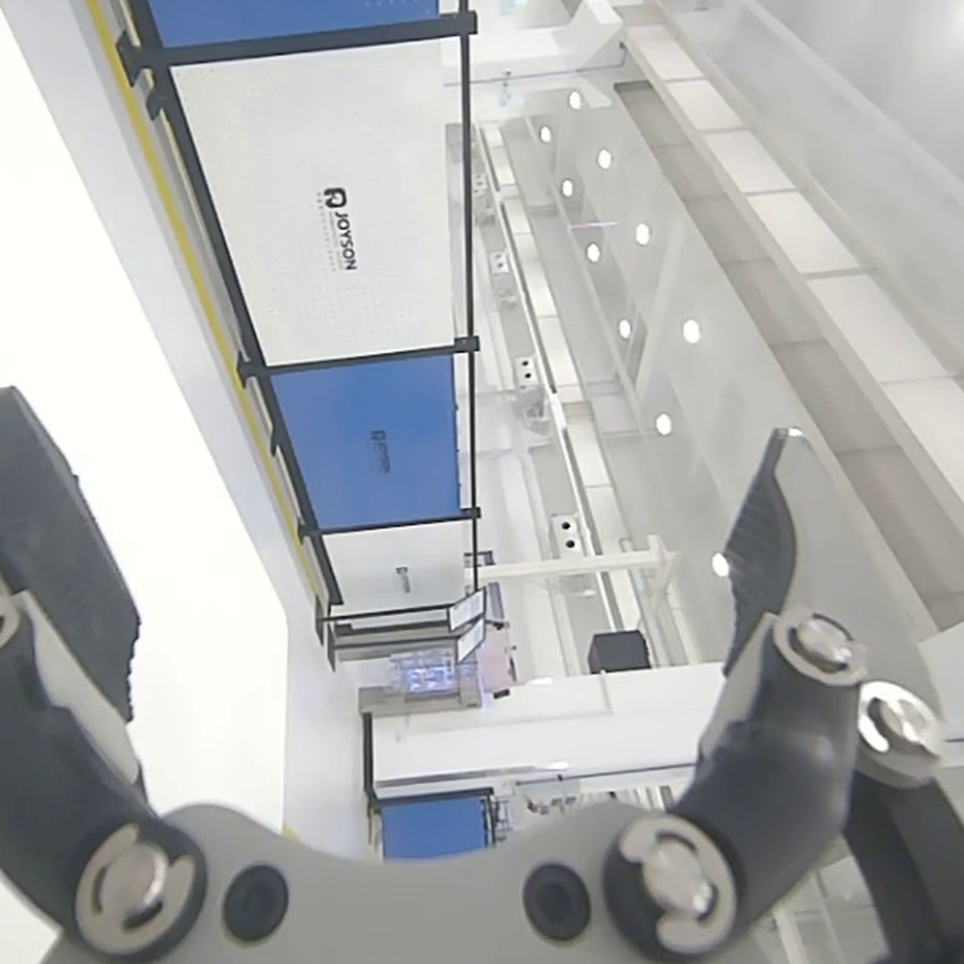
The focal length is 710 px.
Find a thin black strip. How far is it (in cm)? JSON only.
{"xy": [442, 26], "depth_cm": 213.2}
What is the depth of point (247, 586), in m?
0.805
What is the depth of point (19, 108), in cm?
40.7
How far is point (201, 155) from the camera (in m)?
2.345
